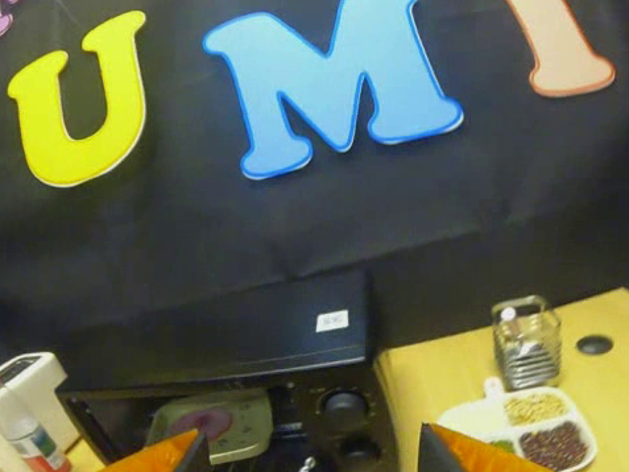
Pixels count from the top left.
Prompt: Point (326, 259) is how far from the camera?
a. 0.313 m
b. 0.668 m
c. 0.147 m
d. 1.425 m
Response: b. 0.668 m

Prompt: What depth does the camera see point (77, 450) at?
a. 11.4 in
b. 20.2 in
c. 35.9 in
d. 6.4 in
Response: b. 20.2 in

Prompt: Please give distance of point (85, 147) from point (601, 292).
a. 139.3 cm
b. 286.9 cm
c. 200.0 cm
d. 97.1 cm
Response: d. 97.1 cm

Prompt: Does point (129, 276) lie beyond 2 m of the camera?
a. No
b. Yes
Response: a. No

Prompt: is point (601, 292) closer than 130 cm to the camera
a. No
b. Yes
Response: b. Yes

